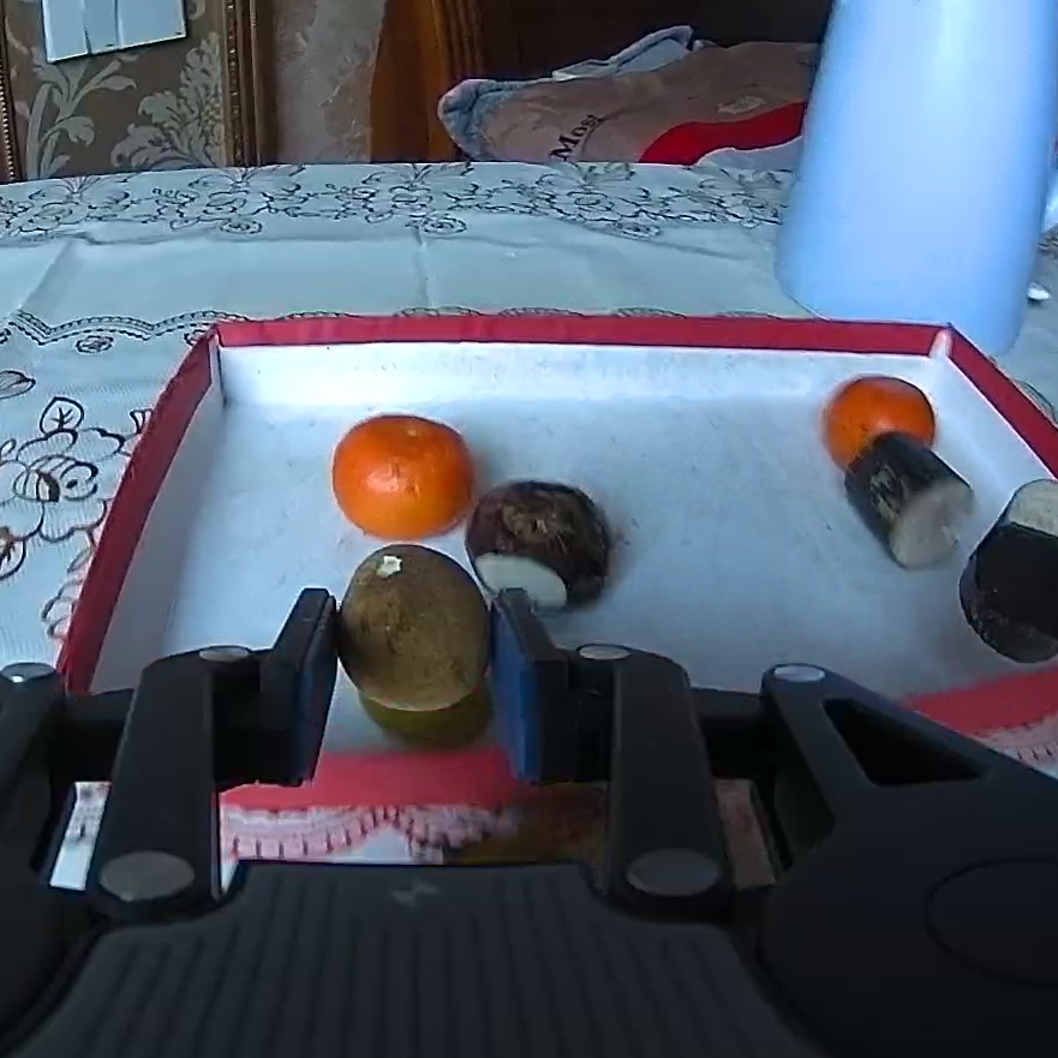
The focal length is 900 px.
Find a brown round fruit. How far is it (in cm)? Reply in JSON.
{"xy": [411, 645], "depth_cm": 14.3}
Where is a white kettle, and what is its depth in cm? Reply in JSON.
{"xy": [925, 195], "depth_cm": 38.0}
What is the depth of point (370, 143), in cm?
130.1
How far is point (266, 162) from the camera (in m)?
1.171
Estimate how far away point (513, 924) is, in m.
0.055
